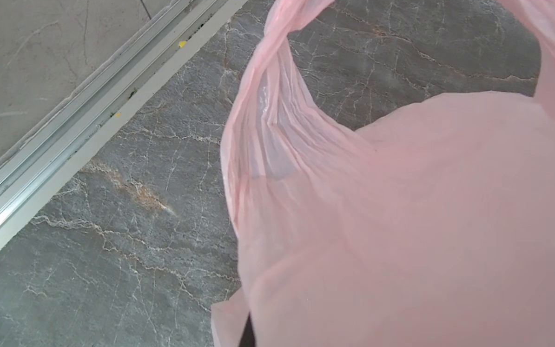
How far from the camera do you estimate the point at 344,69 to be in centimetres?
23.5

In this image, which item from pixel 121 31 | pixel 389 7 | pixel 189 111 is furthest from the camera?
pixel 121 31

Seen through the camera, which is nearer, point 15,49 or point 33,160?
point 15,49

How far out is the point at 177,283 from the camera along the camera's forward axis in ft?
0.666

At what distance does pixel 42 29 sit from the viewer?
219 millimetres

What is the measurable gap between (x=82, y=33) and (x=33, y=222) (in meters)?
0.142

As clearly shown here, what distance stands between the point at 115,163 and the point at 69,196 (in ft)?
0.111

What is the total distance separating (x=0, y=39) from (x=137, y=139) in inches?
4.30

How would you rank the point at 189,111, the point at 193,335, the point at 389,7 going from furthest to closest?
the point at 389,7, the point at 189,111, the point at 193,335

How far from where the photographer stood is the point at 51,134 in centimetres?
27.1

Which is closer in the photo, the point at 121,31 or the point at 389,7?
the point at 389,7

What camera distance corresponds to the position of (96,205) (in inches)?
8.33

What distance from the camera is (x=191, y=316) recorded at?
20.0cm

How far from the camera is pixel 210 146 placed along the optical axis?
0.723 feet

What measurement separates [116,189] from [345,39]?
19.8 cm

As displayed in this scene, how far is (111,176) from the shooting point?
215 mm

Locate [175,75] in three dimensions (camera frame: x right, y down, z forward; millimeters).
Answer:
(-78, -70, 231)

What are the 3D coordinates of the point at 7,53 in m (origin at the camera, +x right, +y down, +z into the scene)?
(-0.191, -0.079, 0.212)

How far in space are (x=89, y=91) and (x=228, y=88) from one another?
145 mm

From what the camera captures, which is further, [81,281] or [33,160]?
[33,160]

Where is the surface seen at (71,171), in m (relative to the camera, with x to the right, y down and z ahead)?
(-0.140, -0.002, 0.216)

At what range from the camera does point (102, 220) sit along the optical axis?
0.210 meters
